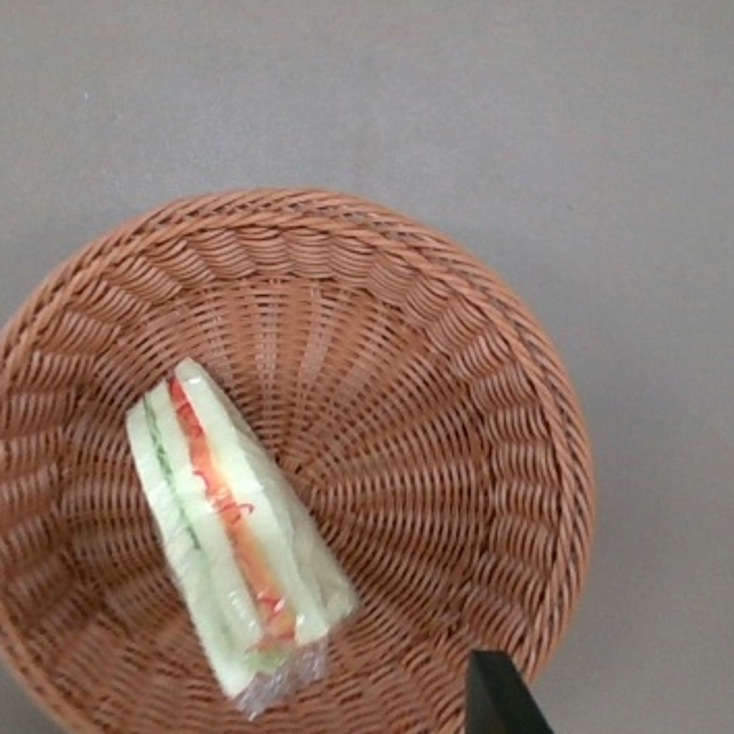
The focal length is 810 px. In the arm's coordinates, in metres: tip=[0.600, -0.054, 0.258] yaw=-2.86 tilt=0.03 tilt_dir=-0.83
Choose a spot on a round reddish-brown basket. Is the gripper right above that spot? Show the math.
Round reddish-brown basket: pixel (399, 382)
Spot straight below the gripper: (271, 469)
Offset right in the picture ~ 0.061 m
Offset up in the picture ~ 0.030 m
Picture right, in the arm's axes = (cos(yaw), sin(yaw)) = (cos(-2.86), sin(-2.86)) = (-0.961, -0.278)
Picture up, in the arm's axes = (-sin(yaw), cos(yaw)) = (0.278, -0.961)
Move = offset right * picture right + offset up * picture up = 0.061 * (-0.961, -0.278) + 0.030 * (0.278, -0.961) = (-0.050, -0.046) m
Goal = tip + move = (0.600, -0.054) + (-0.050, -0.046) = (0.550, -0.100) m
Length of the move = sqrt((-0.050)**2 + (-0.046)**2) = 0.068 m
Lined up (within 0.02 m)? 0.068 >= 0.02, so no
